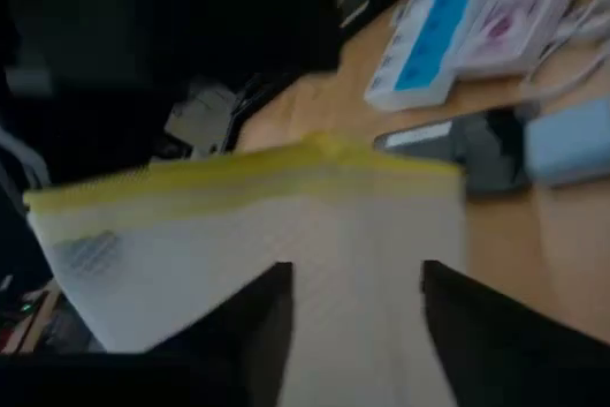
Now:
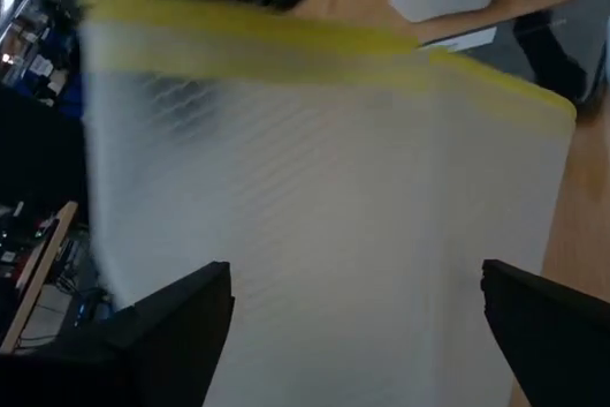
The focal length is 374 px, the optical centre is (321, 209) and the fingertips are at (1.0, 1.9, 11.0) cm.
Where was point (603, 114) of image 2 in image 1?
[534, 195]
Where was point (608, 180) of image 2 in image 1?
[543, 246]
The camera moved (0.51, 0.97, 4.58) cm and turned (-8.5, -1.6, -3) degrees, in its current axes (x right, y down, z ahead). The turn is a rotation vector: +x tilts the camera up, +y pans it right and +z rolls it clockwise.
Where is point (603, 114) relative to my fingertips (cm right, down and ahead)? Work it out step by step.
Same point in image 1: (534, 195)
Lens distortion: small
Without the rotation = (534, 195) rotated by (8.5, 1.6, 3) degrees = (553, 150)
Shift in x = 553 − 603 = -50 px
Pixels from centre = 553 − 321 = 232 px
Depth = (focal length × move right − pixels from centre × move ahead) / shift = (374 × 0.51 − 232 × 4.58) / (-50) = (190.74 − 1062.56) / (-50) = -871.82 / (-50) = 17.4 cm
Right of the camera ≈ 13.3 cm
Down from the camera ≈ -4.5 cm
Offset = (right, down, depth) − fingertips = (13.3, -4.5, 17.4) − (1.0, 1.9, 11.0) = (12.3, -6.4, 6.4) cm
Between the fingers? no
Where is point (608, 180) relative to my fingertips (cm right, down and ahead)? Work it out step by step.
Same point in image 1: (543, 246)
Lens distortion: small
Without the rotation = (543, 246) rotated by (8.5, 1.6, 3) degrees = (555, 203)
Shift in x = 555 − 608 = -53 px
Pixels from centre = 555 − 321 = 234 px
Depth = (focal length × move right − pixels from centre × move ahead) / shift = (374 × 0.51 − 234 × 4.58) / (-53) = (190.74 − 1071.72) / (-53) = -880.98 / (-53) = 16.6 cm
Right of the camera ≈ 12.9 cm
Down from the camera ≈ -1.3 cm
Offset = (right, down, depth) − fingertips = (12.9, -1.3, 16.6) − (1.0, 1.9, 11.0) = (11.9, -3.2, 5.6) cm
Between the fingers? no
